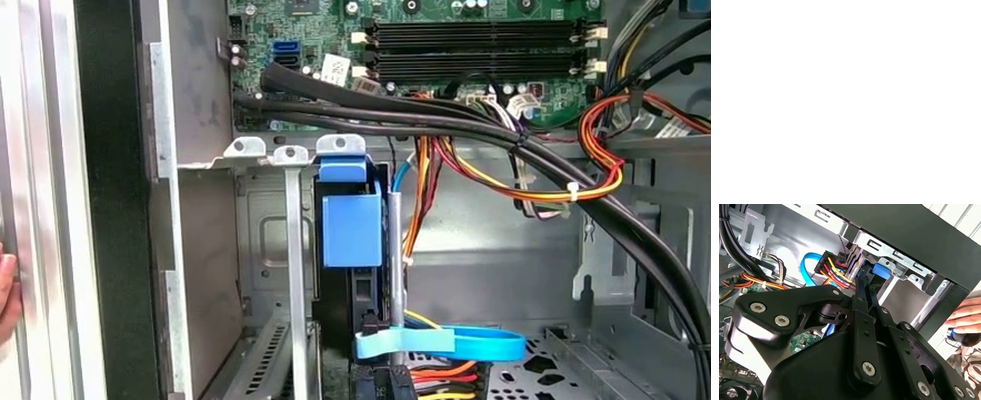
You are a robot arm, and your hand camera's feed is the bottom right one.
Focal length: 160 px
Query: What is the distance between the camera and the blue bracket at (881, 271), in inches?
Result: 6.0 in
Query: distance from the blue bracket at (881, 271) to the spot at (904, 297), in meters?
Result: 0.107 m
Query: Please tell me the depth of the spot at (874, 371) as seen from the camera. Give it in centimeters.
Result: 6.4 cm
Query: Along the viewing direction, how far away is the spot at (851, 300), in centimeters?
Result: 12.2 cm
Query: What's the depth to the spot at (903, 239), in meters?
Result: 0.129 m
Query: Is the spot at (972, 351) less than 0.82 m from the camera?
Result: Yes
